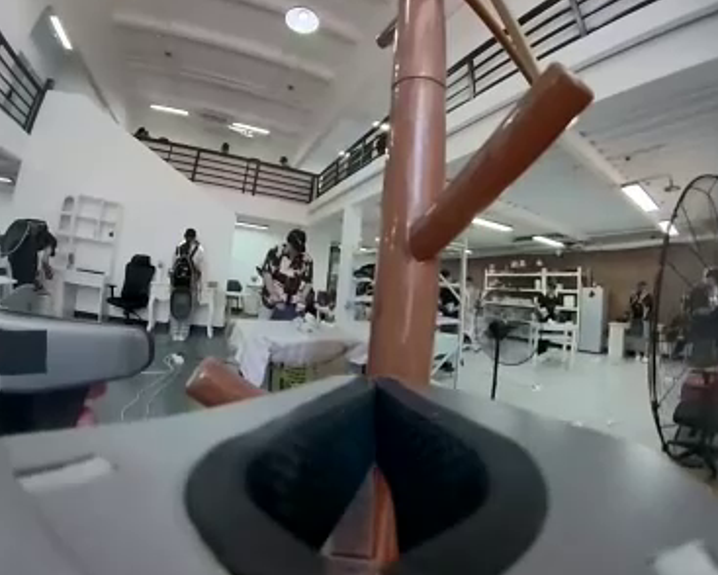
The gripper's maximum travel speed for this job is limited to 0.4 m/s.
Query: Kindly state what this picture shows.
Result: The picture shows a gripper's view of a brown post with an angled peg inside a large, bright indoor workspace where several people are present.
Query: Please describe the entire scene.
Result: A reddish-brown post with an angled peg stands directly in front of a grey and black gripper. Behind it is a spacious white room with tables, shelving, fans and several people at work. An upper level with dark railings overlooks the floor, and ceiling lights illuminate the space.
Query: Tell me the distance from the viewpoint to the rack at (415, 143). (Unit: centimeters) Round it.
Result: 13
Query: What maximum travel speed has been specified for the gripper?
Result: The specified maximum travel speed is 0.4 m/s.
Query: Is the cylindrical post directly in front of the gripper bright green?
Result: No, it is reddish-brown.
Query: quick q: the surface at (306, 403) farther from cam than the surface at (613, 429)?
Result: no
